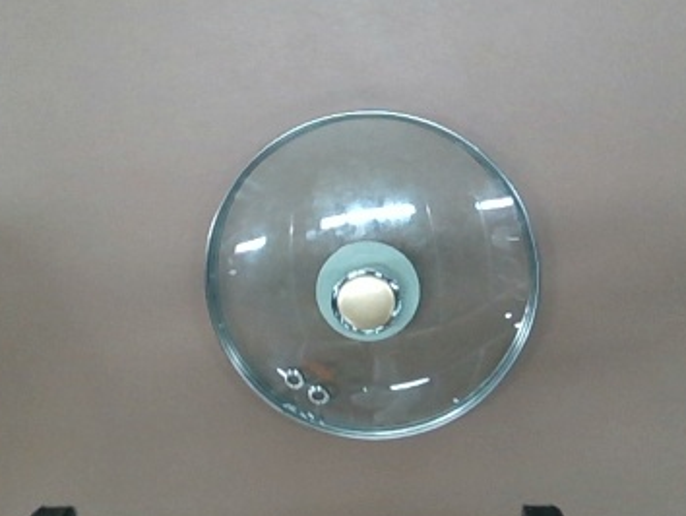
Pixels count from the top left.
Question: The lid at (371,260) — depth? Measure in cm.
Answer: Around 52.4 cm.

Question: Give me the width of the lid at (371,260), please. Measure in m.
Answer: Around 0.237 m.

